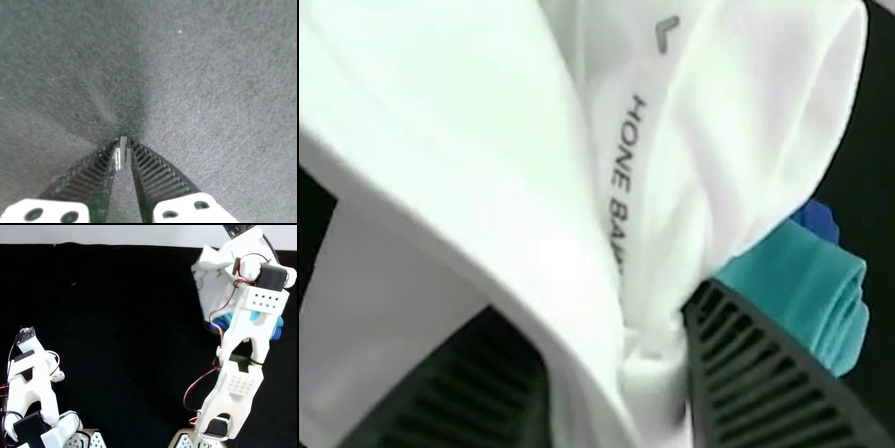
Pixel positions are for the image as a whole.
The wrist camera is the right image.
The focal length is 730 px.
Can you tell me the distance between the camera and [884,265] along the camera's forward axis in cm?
41.1

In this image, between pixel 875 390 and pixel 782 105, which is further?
pixel 875 390

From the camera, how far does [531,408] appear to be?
0.330 feet

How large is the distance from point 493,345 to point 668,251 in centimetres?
3.0

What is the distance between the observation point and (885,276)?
41.0 centimetres

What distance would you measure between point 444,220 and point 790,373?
0.171ft

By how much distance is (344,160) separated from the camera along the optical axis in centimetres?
10.2

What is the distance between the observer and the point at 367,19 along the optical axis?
4.15 inches

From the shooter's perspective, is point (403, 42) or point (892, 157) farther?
point (892, 157)

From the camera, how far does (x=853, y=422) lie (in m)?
0.091

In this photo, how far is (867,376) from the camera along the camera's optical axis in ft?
1.303

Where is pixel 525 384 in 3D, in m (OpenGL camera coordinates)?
(-0.010, -0.022, -0.104)

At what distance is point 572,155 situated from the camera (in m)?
0.114

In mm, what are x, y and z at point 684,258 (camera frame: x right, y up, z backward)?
(14, -5, -115)

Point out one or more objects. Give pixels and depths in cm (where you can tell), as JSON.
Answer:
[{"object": "teal shirt", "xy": [810, 290]}, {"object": "white shirt", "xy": [462, 98], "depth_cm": 10.9}, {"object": "blue shirt", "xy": [820, 220]}]

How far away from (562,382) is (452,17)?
0.186ft

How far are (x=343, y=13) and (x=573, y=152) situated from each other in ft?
0.126
